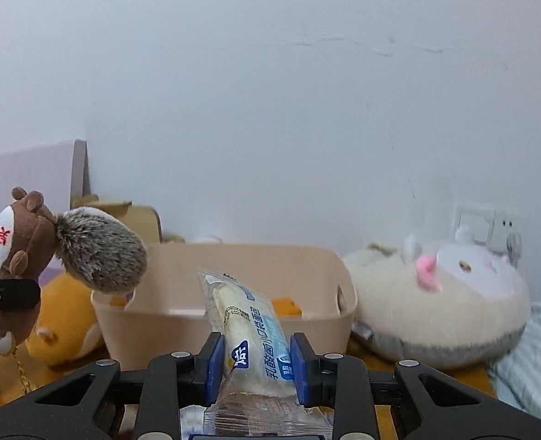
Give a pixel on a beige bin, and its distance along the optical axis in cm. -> (161, 337), 32cm
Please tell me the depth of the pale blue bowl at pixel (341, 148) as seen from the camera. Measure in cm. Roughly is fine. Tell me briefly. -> This image doesn't seem to have a pale blue bowl in it.
